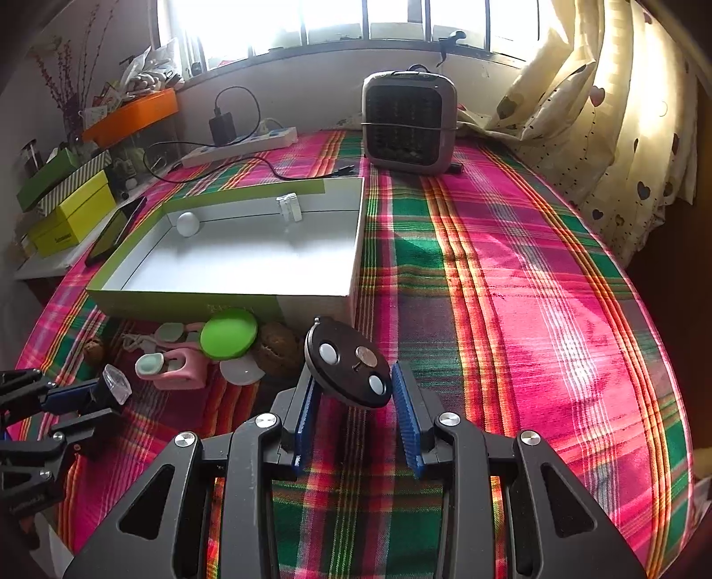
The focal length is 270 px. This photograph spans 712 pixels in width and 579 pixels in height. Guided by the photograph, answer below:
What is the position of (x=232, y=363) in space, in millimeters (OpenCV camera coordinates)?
(-69, 36, 141)

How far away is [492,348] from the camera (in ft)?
0.478

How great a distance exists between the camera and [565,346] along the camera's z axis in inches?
5.48

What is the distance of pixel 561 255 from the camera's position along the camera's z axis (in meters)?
0.199

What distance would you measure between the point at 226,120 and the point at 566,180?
79.2cm

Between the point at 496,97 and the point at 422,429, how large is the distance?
0.682 m

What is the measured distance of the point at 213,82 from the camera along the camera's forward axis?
0.455 meters

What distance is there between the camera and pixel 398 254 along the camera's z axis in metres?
0.205

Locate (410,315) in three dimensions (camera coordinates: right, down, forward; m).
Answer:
(0.035, 0.010, 0.167)

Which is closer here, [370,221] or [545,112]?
[370,221]

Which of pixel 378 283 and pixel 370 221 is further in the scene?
pixel 370 221

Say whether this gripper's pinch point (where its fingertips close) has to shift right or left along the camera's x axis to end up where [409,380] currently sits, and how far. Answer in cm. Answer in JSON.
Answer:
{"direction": "right", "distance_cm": 2.0}

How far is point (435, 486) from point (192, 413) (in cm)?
13.4

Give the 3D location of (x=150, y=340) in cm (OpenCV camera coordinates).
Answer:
(-13.5, 2.7, 14.4)

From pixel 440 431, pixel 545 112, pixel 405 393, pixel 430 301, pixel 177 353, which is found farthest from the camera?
pixel 545 112

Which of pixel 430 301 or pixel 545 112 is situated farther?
pixel 545 112

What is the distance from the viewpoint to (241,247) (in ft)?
0.738

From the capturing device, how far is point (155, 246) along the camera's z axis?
0.248 metres

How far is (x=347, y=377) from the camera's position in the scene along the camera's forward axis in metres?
0.100

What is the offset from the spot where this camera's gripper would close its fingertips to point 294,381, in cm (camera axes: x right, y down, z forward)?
(-3.3, 0.8, 1.3)

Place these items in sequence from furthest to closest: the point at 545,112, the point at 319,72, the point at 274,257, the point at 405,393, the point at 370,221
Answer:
1. the point at 319,72
2. the point at 545,112
3. the point at 370,221
4. the point at 274,257
5. the point at 405,393

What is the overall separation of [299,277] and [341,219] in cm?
7.8

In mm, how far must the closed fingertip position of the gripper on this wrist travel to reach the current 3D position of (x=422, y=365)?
39

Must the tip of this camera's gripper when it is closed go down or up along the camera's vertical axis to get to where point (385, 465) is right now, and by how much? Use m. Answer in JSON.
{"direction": "down", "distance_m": 0.040}

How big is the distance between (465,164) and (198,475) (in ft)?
1.436

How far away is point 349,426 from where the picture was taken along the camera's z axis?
4.87 inches

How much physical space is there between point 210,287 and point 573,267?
0.313 meters
